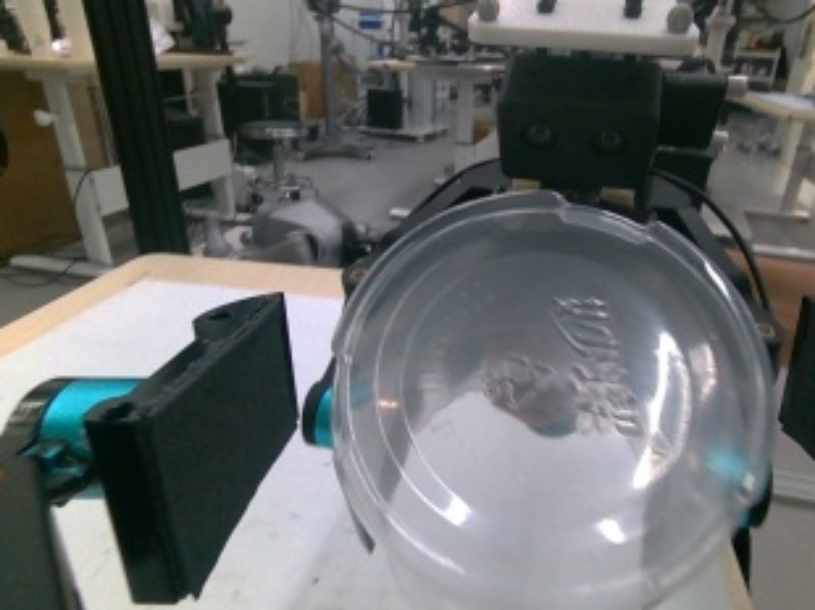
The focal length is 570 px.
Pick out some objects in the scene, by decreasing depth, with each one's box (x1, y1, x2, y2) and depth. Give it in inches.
1. white workbench: [360, 58, 447, 142]; 186.1 in
2. cardboard box: [289, 60, 358, 121]; 159.4 in
3. gray stool: [239, 121, 308, 184]; 107.1 in
4. cardboard box: [68, 76, 116, 168]; 73.5 in

